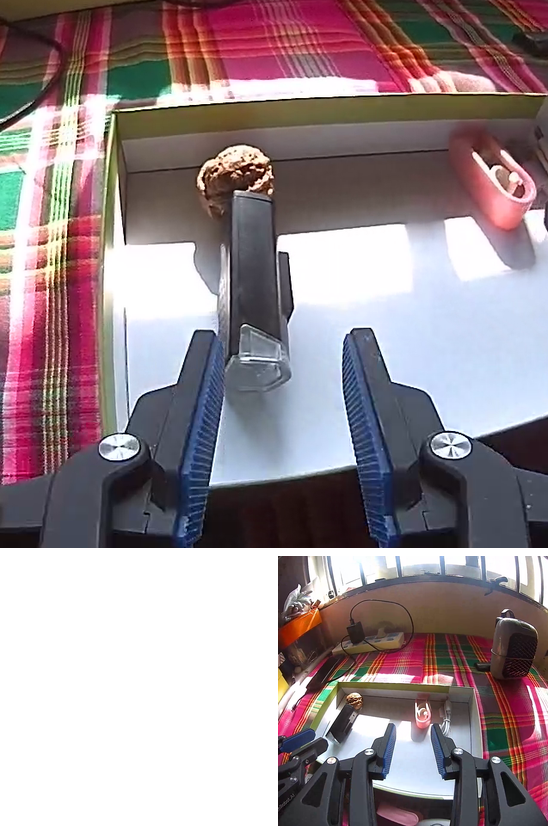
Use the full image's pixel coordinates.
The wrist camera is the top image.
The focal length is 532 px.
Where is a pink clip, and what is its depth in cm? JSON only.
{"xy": [492, 177], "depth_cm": 21.9}
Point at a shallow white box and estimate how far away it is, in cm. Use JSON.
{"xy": [437, 349], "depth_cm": 18.2}
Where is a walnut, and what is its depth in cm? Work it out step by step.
Position in the image: (236, 179)
Endpoints: (200, 196), (269, 161)
Apparent size = sqrt((269 - 200)^2 + (196 - 161)^2) = 77 px
Real size ≈ 3.0 cm
Distance from the camera = focal length * real size / apparent size = 532 * 3.0 / 77 = 20.7 cm
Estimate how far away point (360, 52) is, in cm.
31.6
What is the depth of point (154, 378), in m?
0.167
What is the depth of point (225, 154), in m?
0.200
